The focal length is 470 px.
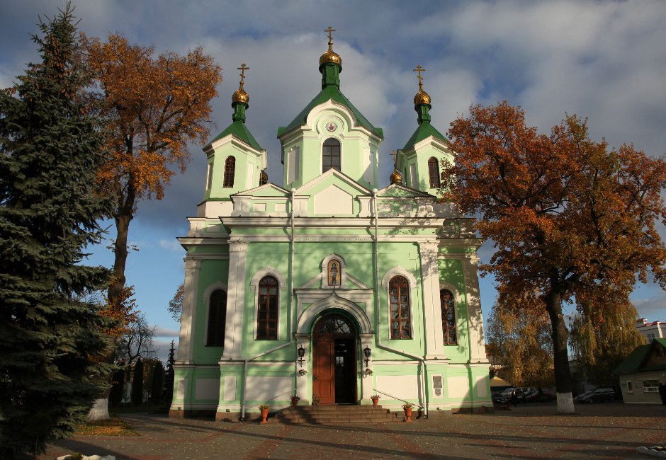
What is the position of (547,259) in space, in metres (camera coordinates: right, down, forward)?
(7.54, 1.03, 16.53)

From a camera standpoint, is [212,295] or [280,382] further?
[212,295]

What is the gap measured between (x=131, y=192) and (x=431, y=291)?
11596mm

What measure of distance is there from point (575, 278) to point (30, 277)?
17135 millimetres

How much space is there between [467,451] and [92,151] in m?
9.84

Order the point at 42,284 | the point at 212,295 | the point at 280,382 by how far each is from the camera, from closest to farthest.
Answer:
the point at 42,284
the point at 280,382
the point at 212,295

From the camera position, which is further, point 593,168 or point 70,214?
point 593,168

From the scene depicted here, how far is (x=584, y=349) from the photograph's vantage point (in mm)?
32031

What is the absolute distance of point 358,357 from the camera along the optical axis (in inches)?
666

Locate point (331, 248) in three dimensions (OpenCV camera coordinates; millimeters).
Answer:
(-41, 693, 18016)

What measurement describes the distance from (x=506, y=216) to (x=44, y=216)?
47.9ft

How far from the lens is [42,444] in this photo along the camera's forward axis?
25.7 ft

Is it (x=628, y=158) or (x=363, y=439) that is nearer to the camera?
(x=363, y=439)

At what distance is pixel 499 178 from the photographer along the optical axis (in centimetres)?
1862

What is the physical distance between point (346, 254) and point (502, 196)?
662 centimetres

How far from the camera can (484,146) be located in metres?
18.2

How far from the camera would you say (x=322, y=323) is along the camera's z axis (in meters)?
17.5

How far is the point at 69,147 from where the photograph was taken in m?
9.30

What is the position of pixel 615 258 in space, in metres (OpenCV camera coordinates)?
(9.43, 0.96, 15.68)

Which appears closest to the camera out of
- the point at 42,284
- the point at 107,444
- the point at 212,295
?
the point at 42,284

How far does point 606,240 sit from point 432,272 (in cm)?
603

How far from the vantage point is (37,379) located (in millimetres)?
8070

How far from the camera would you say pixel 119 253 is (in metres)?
16.3
